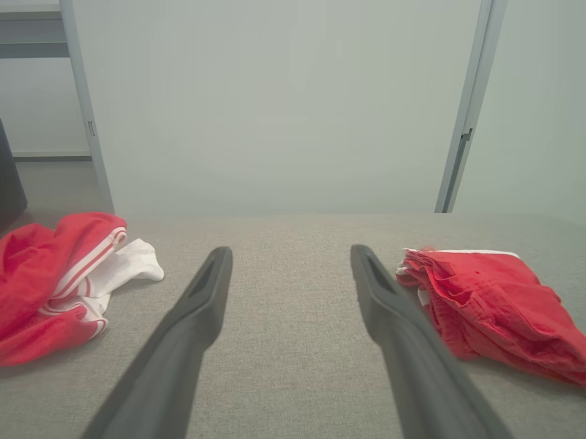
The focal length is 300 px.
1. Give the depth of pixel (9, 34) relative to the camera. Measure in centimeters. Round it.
Maybe 71 centimeters.
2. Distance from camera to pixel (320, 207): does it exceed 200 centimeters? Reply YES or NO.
NO
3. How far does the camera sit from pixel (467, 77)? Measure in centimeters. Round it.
Estimated at 79 centimeters.
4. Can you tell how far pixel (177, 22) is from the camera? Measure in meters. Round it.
The camera is 0.68 meters from pixel (177, 22).
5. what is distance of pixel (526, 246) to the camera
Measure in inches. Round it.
About 18 inches from the camera.
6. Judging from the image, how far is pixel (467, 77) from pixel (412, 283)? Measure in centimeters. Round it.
Close to 72 centimeters.
